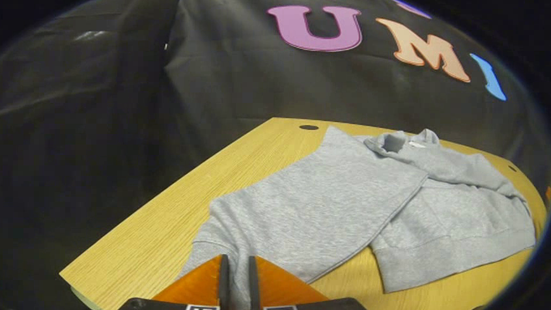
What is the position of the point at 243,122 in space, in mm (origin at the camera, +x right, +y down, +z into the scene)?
(-119, -145, 784)

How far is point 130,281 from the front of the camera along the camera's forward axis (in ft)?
0.382

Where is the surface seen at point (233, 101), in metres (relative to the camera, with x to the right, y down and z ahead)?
(-0.148, -0.231, 0.744)

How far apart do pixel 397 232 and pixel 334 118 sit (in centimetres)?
62.8

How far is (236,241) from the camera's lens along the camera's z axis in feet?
0.520

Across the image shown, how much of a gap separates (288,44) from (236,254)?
73.9 centimetres

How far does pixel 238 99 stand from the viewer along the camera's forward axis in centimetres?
74.0

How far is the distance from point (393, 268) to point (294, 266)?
0.093 meters

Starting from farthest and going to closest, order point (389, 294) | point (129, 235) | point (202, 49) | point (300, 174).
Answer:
point (202, 49), point (300, 174), point (129, 235), point (389, 294)

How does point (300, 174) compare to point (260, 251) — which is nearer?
point (260, 251)

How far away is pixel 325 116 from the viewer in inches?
29.70

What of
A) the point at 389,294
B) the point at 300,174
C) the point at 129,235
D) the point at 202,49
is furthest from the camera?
the point at 202,49

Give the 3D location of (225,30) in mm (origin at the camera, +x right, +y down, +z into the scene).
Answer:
(-149, -522, 612)

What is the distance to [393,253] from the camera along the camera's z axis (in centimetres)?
15.2

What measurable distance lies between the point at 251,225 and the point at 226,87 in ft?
2.168

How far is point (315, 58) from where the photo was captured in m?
0.668

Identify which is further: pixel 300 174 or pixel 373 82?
pixel 373 82

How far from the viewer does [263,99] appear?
2.444 feet

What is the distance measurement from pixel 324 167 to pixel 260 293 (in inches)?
9.82

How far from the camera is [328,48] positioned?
62.5cm

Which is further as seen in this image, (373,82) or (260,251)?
(373,82)

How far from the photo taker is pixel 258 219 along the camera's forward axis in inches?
7.59

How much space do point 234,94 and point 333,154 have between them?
0.518m
